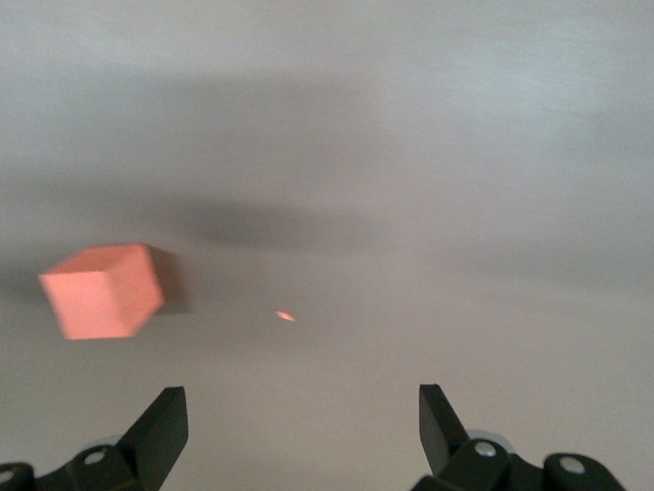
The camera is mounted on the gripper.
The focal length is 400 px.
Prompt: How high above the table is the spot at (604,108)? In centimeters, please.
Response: Its height is 0.0 centimeters.

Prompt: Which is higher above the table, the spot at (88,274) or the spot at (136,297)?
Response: The spot at (88,274) is higher.

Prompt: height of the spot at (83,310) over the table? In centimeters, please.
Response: It's 6.7 centimeters up.

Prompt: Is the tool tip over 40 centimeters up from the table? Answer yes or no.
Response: No

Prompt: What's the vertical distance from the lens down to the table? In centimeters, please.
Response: The camera is at 32.9 centimeters.

